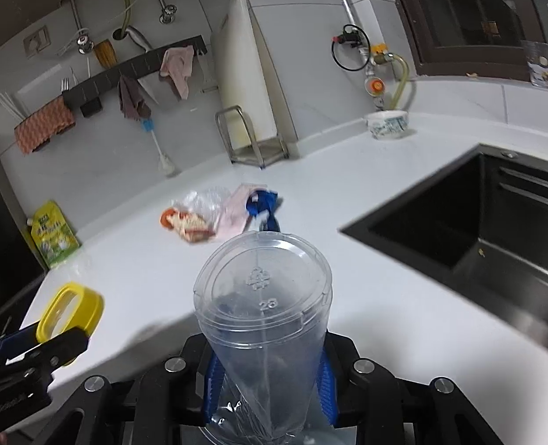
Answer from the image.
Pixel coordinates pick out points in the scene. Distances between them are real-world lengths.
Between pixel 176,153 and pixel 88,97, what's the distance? 0.323 m
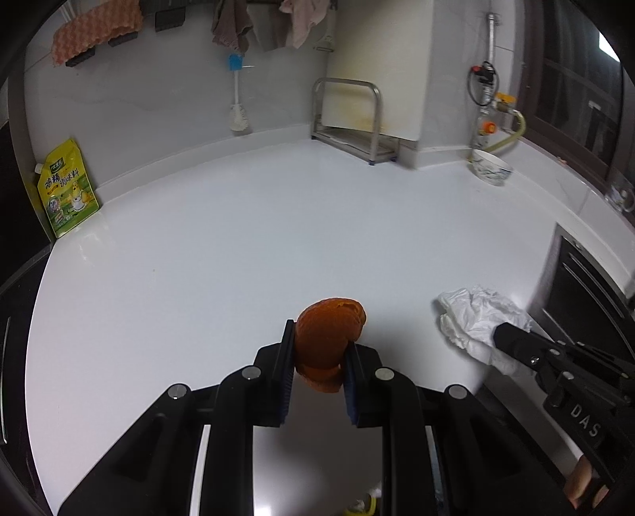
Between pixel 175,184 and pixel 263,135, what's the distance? 0.238 m
